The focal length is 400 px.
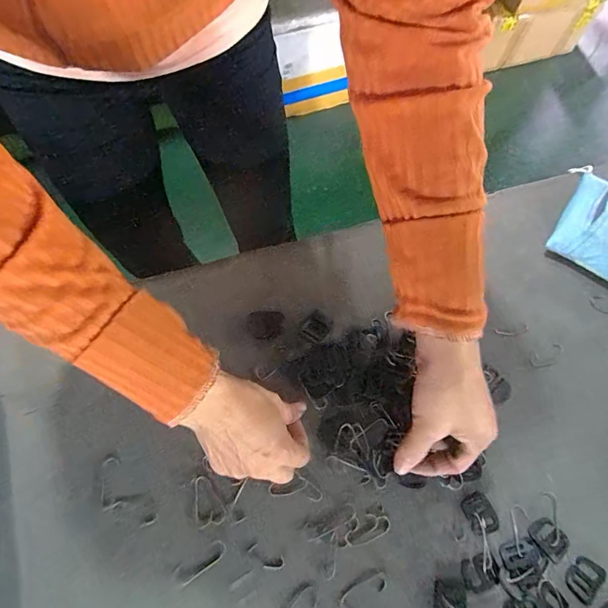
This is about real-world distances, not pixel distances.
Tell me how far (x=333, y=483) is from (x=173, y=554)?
15.1cm

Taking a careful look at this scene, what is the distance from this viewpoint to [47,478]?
36.9 cm

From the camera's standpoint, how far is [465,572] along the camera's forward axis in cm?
34.6

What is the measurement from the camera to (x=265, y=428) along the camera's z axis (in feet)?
1.007

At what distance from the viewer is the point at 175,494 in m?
0.364

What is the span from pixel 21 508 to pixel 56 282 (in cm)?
25.2

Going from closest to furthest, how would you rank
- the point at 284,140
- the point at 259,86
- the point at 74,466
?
the point at 74,466 → the point at 259,86 → the point at 284,140

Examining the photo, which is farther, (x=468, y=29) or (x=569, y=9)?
(x=569, y=9)

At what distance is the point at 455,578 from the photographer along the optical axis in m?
0.344

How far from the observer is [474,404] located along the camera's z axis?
0.905 ft

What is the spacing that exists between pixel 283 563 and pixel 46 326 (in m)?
0.273

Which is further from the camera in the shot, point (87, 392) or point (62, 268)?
point (87, 392)

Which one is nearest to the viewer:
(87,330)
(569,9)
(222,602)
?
(87,330)

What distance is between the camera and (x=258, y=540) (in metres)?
0.353

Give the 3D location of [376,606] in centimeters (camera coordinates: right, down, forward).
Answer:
(6.1, 25.5, 33.5)

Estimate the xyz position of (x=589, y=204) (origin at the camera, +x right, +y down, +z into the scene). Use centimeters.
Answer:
(32.2, -11.3, 45.1)

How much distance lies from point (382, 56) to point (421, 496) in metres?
0.357

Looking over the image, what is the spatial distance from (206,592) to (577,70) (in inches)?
81.15

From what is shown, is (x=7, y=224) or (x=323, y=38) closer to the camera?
(x=7, y=224)

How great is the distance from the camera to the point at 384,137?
25.6 centimetres

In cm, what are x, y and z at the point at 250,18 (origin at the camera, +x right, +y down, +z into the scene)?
(-5.8, -30.9, 43.1)

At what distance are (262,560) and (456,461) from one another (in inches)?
7.37

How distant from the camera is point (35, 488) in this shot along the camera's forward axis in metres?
0.366
